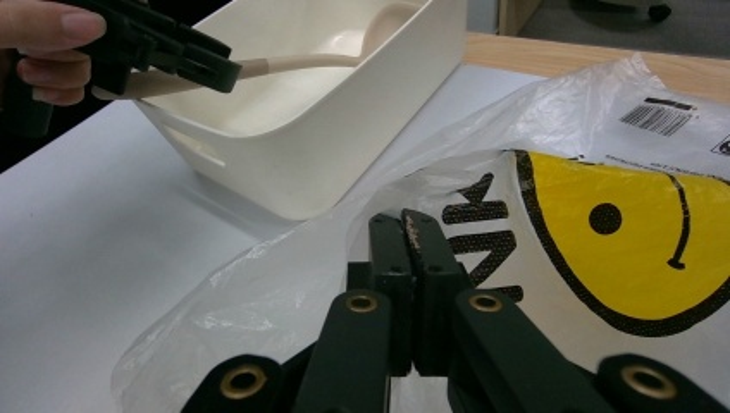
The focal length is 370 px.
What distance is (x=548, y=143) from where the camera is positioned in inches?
10.55

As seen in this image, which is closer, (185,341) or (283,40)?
(185,341)

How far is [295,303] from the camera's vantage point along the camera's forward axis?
10.18 inches

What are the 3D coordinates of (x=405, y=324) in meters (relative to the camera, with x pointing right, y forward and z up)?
(0.009, 0.079, -0.025)

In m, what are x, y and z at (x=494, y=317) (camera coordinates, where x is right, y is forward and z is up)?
(0.023, 0.065, -0.019)

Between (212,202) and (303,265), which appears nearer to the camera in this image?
(303,265)

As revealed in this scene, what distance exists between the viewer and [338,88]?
21.4cm

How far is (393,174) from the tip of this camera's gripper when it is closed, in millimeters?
175

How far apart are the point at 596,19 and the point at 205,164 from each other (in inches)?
65.97

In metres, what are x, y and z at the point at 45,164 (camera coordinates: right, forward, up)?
(-0.361, 0.420, 0.049)

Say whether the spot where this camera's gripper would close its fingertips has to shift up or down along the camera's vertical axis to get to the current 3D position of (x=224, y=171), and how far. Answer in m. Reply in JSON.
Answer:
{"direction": "up", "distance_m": 0.035}

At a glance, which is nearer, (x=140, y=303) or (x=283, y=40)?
(x=140, y=303)

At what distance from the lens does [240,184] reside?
0.910ft

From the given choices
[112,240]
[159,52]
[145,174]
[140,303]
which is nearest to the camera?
[159,52]

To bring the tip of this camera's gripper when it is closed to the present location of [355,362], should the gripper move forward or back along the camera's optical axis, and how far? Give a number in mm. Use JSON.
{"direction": "back", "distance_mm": 56}

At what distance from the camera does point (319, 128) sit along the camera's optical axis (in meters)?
0.217

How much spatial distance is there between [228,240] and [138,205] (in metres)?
0.115

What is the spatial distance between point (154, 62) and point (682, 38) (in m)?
1.646

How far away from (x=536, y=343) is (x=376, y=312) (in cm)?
2.7

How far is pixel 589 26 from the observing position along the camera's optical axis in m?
1.411

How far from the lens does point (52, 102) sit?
0.778 ft

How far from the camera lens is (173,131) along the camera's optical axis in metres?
0.285

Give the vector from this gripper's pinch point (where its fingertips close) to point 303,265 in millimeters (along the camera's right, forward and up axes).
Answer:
(-52, 160, -34)

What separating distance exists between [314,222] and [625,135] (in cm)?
22.4

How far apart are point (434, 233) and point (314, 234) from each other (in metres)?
0.182

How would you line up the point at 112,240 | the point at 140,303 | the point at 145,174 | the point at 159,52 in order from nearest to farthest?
the point at 159,52
the point at 140,303
the point at 112,240
the point at 145,174

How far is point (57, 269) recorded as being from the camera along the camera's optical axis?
307 millimetres
